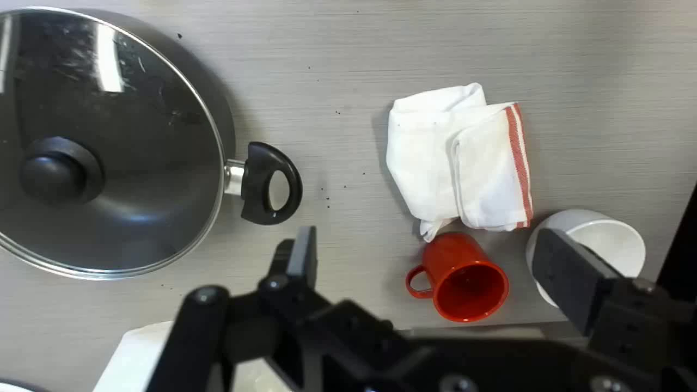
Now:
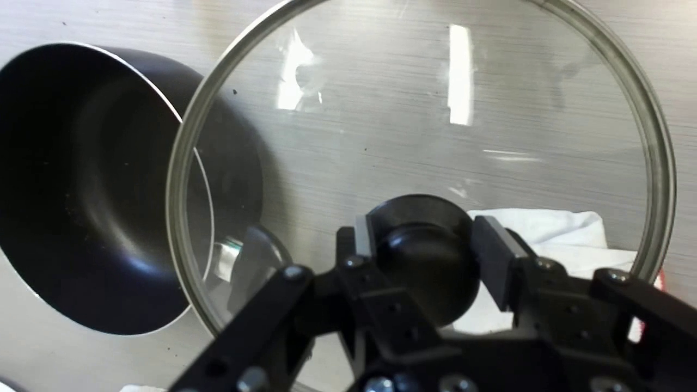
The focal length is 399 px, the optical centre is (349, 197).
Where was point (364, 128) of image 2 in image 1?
[304, 50]
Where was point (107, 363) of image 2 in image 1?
[97, 320]
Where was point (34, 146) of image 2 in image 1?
out of view
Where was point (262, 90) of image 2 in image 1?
[205, 30]
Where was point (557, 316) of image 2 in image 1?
on the gripper
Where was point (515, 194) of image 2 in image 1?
[425, 82]
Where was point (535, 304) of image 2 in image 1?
on the gripper
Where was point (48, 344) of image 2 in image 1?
[23, 325]
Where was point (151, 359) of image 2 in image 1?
[143, 300]
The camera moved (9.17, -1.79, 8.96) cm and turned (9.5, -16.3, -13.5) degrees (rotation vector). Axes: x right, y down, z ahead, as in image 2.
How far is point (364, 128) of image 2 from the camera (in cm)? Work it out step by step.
In image 1: (304, 50)
Lens distortion: small
Corrected for the turn = (304, 50) rotated by (-9.5, 16.3, 13.5) degrees = (444, 126)
Disparity in x = 444 - 364 = 80 px
Pixels from centre = 444 - 349 = 95 px
Depth = (focal length * move right - pixels from centre * move ahead) / disparity = (399 * 9.17 - 95 * 8.96) / 80 = (3658.83 - 851.2) / 80 = 2807.63 / 80 = 35.1 cm
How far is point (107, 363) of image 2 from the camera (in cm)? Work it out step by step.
In image 1: (97, 320)
Lens distortion: small
Corrected for the turn = (97, 320) rotated by (-9.5, 16.3, 13.5) degrees = (200, 328)
Disparity in x = 200 - 107 = 93 px
Pixels from centre = 200 - 349 = -149 px
Depth = (focal length * move right - pixels from centre * move ahead) / disparity = (399 * 9.17 - (-149) * 8.96) / 93 = (3658.83 - (-1335.04)) / 93 = 4993.87 / 93 = 53.7 cm
